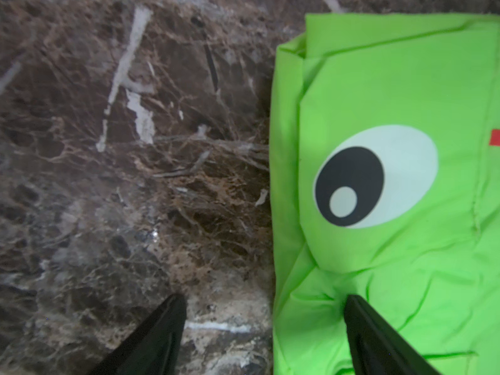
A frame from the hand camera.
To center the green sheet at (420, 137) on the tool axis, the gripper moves 60 millimetres right and 67 millimetres up.
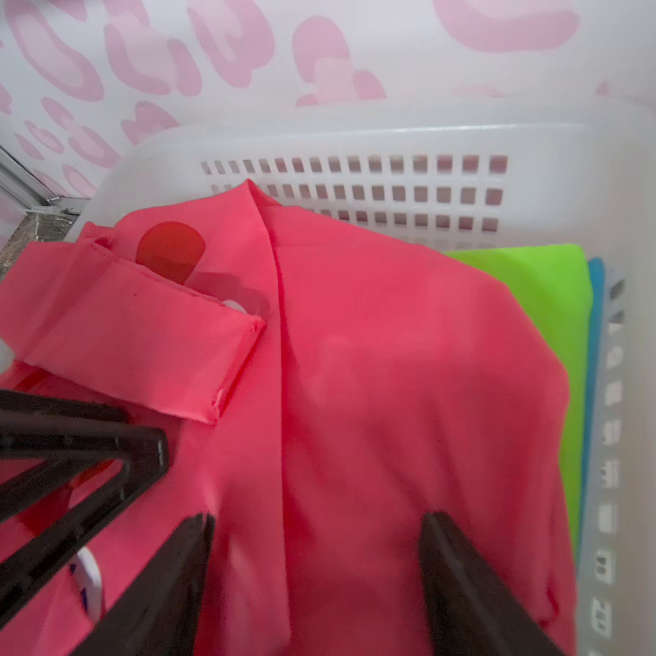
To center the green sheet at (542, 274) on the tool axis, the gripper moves 71 millimetres right and 51 millimetres up.
